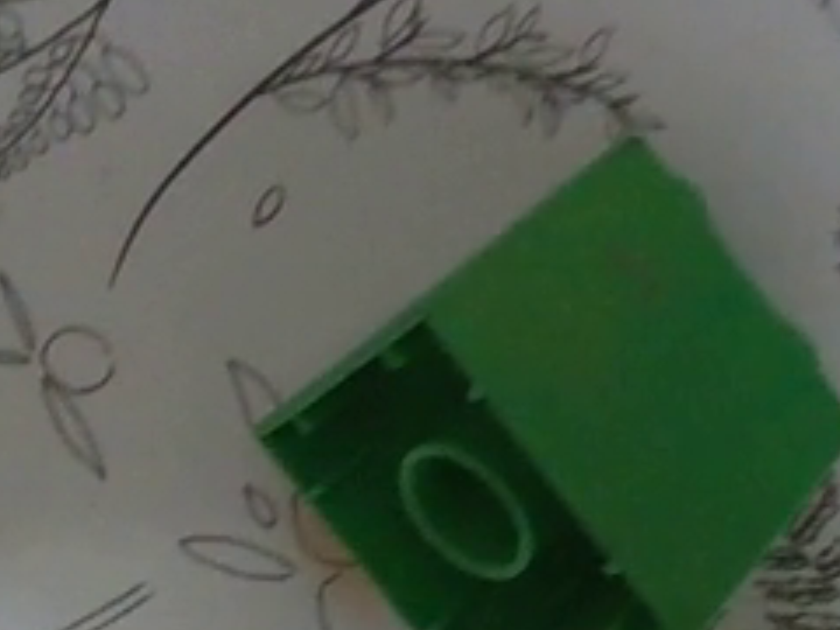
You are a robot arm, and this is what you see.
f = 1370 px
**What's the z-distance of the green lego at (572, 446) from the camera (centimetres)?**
9.7cm

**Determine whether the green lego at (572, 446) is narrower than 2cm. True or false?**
false

